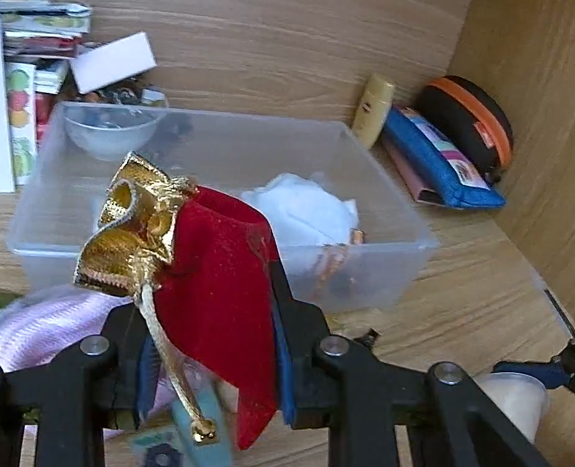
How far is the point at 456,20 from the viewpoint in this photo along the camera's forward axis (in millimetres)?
453

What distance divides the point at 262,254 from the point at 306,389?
0.04m

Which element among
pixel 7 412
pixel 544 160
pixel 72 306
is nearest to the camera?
pixel 7 412

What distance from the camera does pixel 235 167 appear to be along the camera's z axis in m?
0.35

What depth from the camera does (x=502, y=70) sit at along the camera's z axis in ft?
1.38

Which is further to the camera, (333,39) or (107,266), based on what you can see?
(333,39)

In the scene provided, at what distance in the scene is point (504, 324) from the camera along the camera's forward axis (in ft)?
1.06

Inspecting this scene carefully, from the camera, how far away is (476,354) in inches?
11.31

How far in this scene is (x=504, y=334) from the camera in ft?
1.03

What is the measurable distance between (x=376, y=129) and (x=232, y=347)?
0.43 meters

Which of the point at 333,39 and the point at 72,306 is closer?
the point at 72,306

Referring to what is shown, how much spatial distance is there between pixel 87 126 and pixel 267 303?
0.26 metres

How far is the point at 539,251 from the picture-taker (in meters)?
0.41

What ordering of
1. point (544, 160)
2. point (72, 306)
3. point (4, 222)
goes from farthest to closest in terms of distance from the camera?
1. point (544, 160)
2. point (4, 222)
3. point (72, 306)

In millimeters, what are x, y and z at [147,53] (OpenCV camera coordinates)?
(-116, -152, 280)

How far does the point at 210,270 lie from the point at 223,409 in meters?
0.14

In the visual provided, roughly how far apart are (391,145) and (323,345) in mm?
445

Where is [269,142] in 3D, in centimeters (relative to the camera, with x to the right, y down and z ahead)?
(-1.5, -8.2, 33.7)

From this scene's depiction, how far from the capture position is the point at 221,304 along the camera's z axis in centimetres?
9.2

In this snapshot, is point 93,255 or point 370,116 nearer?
point 93,255

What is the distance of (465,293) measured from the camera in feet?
1.12

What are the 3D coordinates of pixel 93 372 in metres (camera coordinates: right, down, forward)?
(-0.039, 0.031, 0.070)

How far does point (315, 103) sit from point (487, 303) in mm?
317
